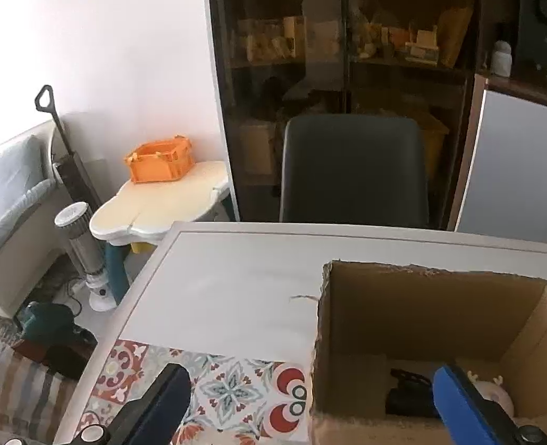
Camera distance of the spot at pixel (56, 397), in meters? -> Looks like 0.378 m.
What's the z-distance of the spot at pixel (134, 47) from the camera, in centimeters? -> I'd estimate 133.8 cm.
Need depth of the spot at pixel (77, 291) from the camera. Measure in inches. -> The depth is 64.2 in.
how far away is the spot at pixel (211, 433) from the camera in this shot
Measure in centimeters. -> Close to 29.9 cm.
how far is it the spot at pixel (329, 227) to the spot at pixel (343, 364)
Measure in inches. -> They're about 11.7 in apart.
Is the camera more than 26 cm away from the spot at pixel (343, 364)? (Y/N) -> Y
